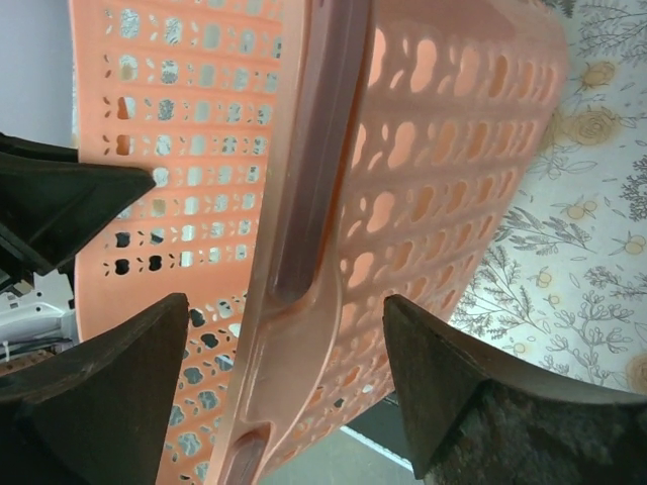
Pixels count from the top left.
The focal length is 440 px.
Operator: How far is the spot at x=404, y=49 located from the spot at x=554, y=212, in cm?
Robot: My estimate is 31.6 cm.
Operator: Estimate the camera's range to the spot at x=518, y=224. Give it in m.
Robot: Roughly 0.397 m from the viewpoint.
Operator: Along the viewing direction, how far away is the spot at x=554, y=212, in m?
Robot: About 0.382 m from the camera.
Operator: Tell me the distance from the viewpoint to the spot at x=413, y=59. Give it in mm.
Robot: The spot at x=413, y=59 sits about 123 mm away.
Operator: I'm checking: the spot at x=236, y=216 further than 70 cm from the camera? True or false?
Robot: false
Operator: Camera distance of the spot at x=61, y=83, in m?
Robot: Around 0.758 m.
